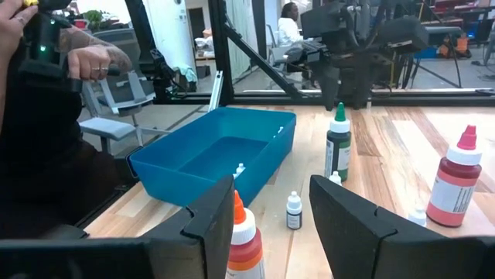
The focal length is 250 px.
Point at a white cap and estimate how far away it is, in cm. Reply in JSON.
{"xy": [295, 204], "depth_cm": 29.8}
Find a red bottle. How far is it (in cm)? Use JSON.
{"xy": [459, 167], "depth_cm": 26.2}
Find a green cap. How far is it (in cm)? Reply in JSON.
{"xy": [341, 111], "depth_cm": 34.0}
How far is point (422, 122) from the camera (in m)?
0.55
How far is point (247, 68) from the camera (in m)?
0.79
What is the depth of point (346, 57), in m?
0.35
